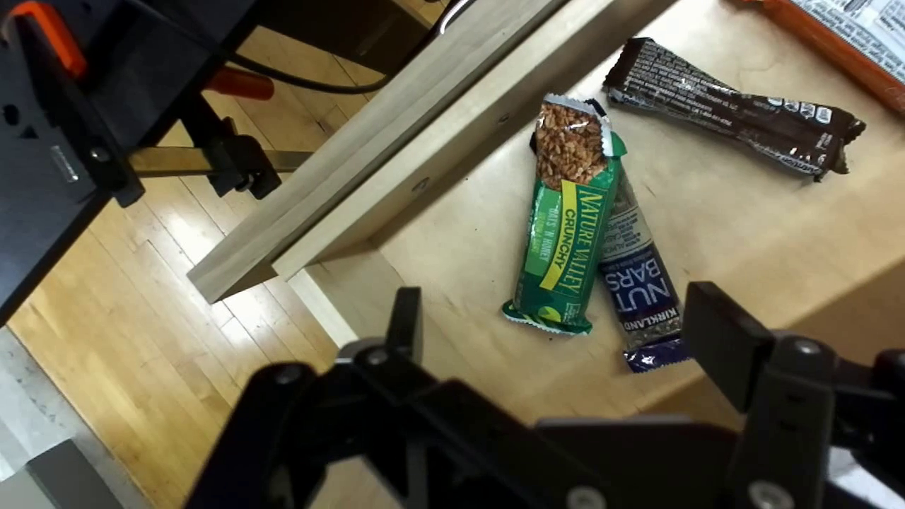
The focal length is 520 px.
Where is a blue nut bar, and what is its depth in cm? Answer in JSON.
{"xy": [639, 283], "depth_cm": 29.7}
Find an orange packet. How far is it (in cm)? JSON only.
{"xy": [835, 43], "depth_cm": 25.4}
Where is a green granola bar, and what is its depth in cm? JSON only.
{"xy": [565, 240], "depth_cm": 28.7}
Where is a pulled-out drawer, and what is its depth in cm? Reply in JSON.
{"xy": [452, 276], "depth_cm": 34.2}
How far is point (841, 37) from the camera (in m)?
0.248
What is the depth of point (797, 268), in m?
0.294
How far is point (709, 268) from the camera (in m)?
0.305
